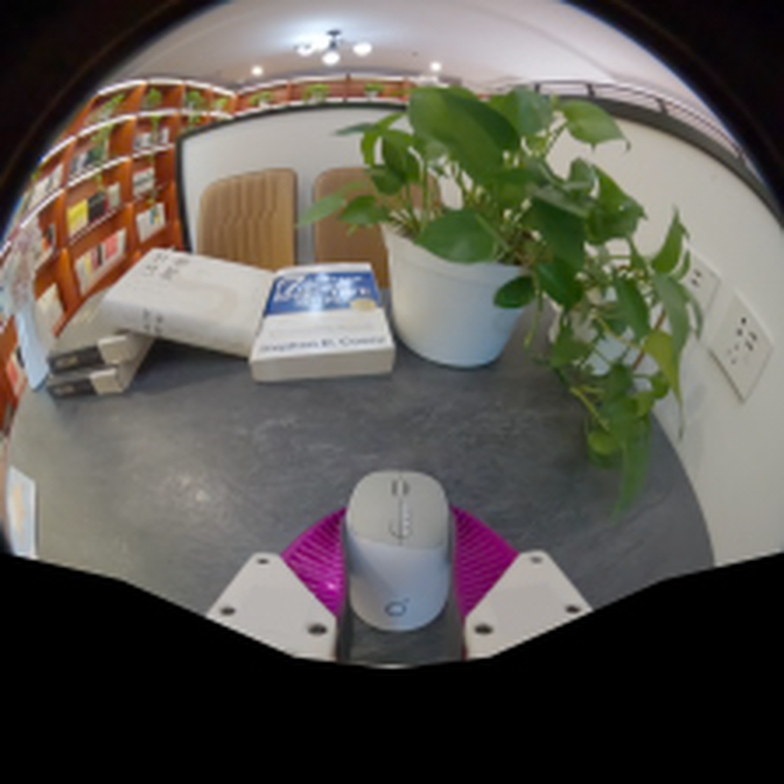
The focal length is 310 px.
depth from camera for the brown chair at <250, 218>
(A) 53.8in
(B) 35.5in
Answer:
B
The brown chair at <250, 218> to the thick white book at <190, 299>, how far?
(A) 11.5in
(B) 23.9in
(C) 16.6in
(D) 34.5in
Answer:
D
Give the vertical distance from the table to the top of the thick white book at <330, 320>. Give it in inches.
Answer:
1.3in
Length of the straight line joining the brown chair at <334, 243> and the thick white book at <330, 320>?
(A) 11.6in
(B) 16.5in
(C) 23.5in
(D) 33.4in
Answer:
C
